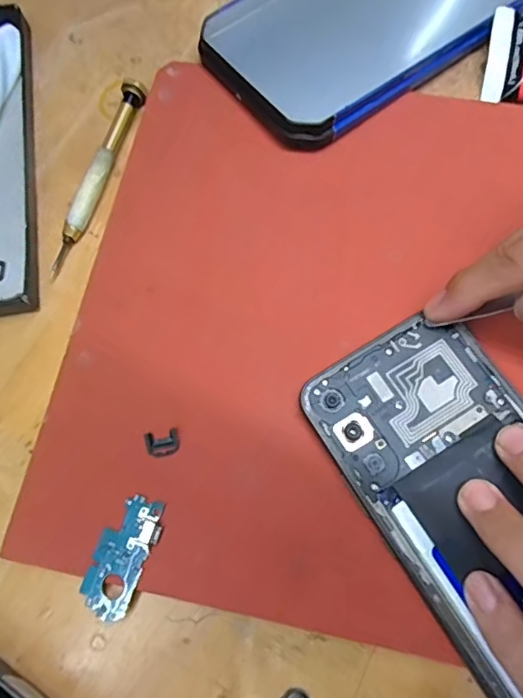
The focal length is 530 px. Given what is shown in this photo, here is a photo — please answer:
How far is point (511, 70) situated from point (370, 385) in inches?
7.15

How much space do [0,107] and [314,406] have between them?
22.0cm

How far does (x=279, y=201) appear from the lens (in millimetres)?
249

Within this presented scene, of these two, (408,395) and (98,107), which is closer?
(408,395)

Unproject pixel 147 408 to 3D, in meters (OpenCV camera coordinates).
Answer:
(-0.049, 0.025, 0.224)

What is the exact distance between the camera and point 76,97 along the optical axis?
0.280 m

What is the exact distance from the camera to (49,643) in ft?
0.661

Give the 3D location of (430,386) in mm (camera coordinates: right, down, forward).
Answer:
(69, 15, 215)

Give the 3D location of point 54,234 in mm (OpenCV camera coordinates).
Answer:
(-100, -55, 252)

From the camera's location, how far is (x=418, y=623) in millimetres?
193

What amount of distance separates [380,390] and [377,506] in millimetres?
46

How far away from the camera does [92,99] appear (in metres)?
0.279

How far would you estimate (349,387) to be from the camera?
0.711 ft

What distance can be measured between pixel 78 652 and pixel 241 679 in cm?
6.3

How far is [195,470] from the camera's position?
0.215 metres

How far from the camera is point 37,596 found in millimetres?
207

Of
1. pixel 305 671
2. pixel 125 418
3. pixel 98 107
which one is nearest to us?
pixel 305 671

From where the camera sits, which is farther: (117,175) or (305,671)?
(117,175)

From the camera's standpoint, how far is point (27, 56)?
0.913ft

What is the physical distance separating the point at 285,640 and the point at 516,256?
164 millimetres

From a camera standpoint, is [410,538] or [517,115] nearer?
[410,538]

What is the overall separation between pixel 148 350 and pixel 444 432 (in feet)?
0.420

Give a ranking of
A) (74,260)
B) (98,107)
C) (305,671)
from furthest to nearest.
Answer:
(98,107) > (74,260) > (305,671)
